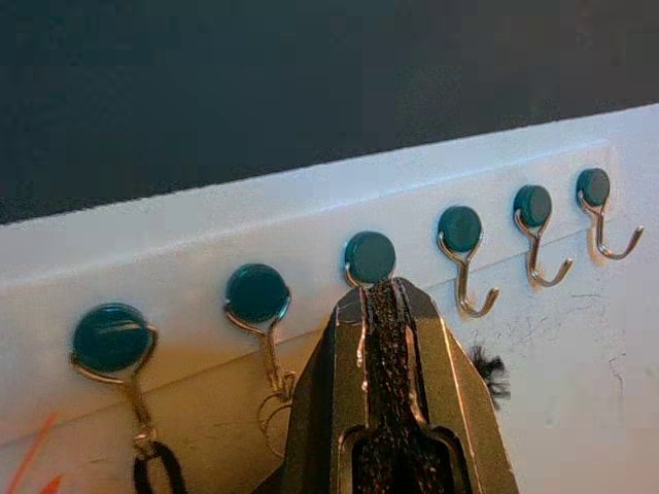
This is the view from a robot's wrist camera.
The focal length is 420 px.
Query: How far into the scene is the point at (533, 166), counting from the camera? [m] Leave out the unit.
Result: 0.184
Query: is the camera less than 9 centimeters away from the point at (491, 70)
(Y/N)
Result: N
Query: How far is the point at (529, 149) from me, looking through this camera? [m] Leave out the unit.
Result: 0.184
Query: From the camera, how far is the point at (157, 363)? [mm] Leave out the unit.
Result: 118
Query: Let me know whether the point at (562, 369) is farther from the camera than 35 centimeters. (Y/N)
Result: N
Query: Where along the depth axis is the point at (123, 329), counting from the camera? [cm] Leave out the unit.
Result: 11.1
